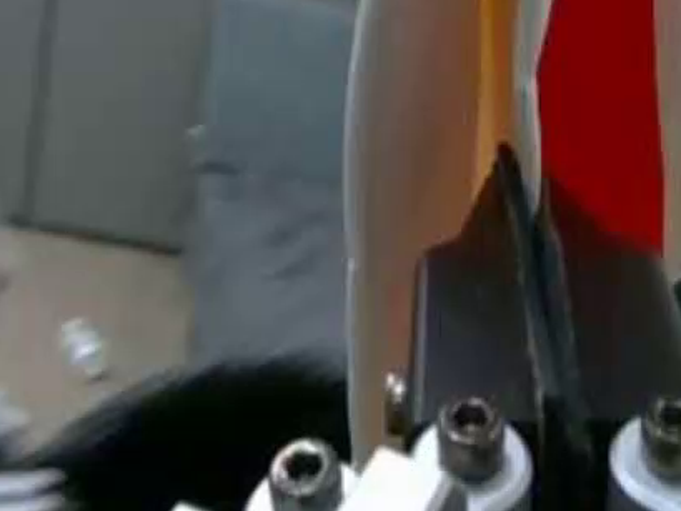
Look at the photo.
Would pixel x=84, y=14 be farther from the viewpoint than pixel x=50, y=345?
yes
How far into the scene is pixel x=70, y=60, counting from the camera? Roughly is fine. Write numbers in words.
two hundred eleven centimetres
Let me know the depth of pixel x=110, y=114. Roughly is fine. Write numbers in words.
two hundred seventeen centimetres
How far is pixel x=250, y=49 from me, looking through this camera? Roughly is fine. Write numbers in words.
two hundred three centimetres
Camera distance of pixel x=157, y=217? Roughly is fine. Write numbers in words.
two hundred twenty-two centimetres
